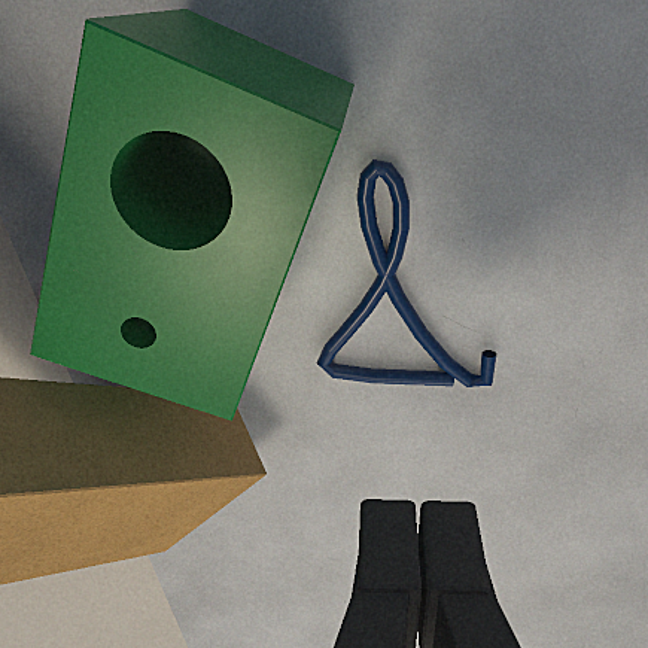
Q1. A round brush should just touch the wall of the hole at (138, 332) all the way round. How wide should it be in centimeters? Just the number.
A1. 0.8

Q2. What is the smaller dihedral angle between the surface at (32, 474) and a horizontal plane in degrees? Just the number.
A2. 90

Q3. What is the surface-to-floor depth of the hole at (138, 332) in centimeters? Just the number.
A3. 0.8

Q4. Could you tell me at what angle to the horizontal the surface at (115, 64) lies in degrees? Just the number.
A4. 0

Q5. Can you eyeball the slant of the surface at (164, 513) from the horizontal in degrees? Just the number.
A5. 44

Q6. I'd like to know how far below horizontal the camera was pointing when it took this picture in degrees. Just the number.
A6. 62

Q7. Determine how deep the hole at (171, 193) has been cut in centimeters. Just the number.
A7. 3.7

